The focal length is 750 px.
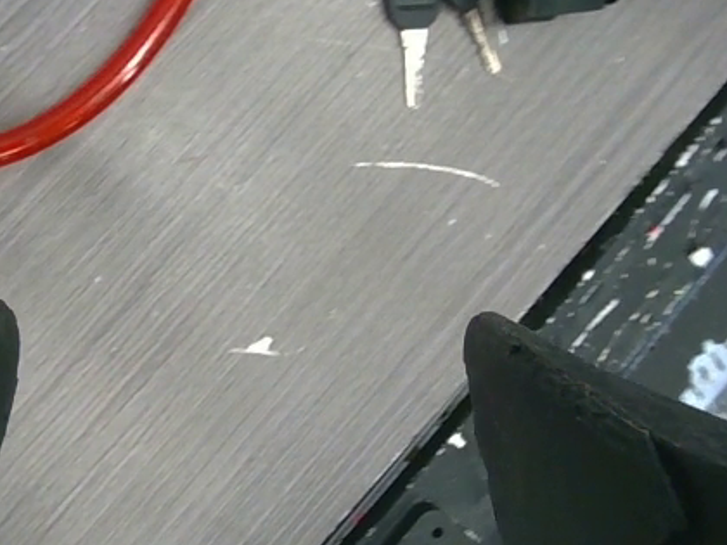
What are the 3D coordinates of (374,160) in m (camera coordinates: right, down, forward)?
(0.004, -0.053, 0.357)

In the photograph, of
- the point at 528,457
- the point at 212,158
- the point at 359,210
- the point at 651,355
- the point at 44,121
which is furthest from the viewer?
the point at 651,355

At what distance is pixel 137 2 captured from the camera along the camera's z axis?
297 millimetres

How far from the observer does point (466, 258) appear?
39.1 cm

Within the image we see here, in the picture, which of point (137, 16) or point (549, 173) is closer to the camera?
point (137, 16)

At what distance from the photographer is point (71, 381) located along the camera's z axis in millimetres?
317

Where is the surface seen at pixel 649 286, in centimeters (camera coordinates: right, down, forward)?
(15.6, 0.7, 44.4)

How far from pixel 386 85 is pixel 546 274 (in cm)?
13.6

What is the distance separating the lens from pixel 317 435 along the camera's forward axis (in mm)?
376

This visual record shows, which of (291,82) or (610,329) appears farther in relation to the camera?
(610,329)

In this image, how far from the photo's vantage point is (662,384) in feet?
1.504

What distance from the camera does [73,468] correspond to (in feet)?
1.069

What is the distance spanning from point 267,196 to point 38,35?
0.120 m

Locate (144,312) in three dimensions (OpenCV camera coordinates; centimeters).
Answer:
(-9.8, 1.8, 32.5)

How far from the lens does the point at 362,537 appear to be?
39.7 centimetres

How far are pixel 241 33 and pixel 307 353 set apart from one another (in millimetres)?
152

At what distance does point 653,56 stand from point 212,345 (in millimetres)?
275

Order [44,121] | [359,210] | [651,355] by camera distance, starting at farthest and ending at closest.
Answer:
[651,355]
[359,210]
[44,121]

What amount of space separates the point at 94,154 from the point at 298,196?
0.095 meters

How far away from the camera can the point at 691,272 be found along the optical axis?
0.454m

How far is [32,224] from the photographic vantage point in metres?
0.296

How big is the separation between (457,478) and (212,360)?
0.155 metres

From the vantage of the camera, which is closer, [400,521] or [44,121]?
[44,121]
